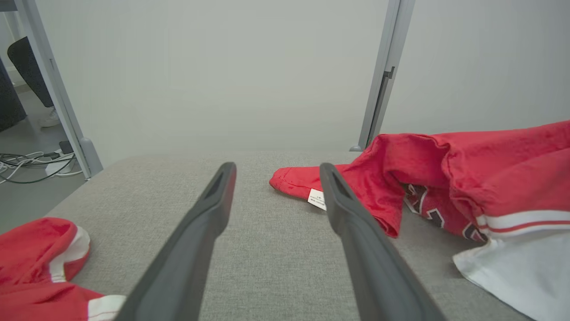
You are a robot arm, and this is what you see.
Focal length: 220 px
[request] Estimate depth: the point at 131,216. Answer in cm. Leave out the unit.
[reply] 27.9
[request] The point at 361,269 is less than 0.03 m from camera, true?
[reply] No.
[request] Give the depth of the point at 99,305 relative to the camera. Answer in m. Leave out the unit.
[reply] 0.153
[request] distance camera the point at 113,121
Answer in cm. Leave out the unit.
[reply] 72.5
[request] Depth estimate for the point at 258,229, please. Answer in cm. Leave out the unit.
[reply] 25.9
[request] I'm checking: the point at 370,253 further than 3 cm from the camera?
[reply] Yes.
